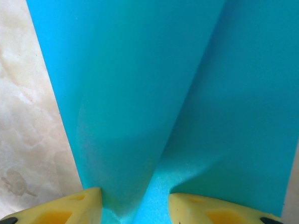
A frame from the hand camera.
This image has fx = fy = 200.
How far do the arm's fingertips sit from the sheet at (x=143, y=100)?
roughly 4.9 centimeters
